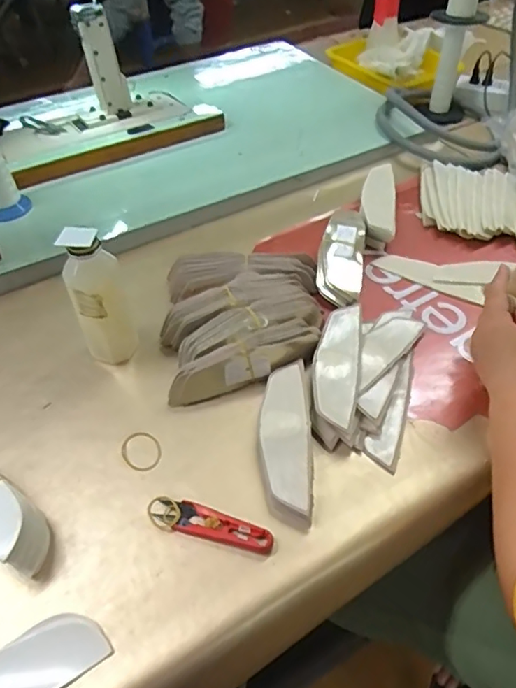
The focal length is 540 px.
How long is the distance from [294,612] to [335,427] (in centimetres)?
17.7

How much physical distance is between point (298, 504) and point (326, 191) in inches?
20.39

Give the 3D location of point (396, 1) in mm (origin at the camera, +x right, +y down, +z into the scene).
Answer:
(270, -669, 1048)

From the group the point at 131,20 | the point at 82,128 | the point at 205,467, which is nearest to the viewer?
the point at 205,467

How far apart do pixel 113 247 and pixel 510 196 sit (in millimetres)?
581

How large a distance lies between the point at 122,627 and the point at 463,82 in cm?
106.6

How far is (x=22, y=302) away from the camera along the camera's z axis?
2.302ft

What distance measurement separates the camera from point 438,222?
2.528 ft

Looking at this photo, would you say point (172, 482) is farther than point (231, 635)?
Yes

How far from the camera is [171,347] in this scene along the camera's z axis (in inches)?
25.03

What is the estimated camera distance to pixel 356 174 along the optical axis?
2.793ft

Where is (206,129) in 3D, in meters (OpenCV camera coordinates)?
(-0.087, -0.362, 0.906)

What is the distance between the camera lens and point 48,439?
0.570 m

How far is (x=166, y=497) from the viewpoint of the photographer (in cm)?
52.2

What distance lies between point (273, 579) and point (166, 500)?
4.90 inches

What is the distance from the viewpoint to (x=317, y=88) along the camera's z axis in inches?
40.31

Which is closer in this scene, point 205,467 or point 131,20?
point 205,467

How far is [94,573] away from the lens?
1.586 feet

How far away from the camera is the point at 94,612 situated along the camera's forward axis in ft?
1.527

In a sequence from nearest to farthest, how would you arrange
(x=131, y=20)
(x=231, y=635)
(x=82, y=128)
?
(x=231, y=635) < (x=82, y=128) < (x=131, y=20)

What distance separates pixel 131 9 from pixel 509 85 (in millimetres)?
1709

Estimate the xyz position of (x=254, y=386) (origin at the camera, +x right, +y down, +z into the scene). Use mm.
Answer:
(-4, 48, 614)
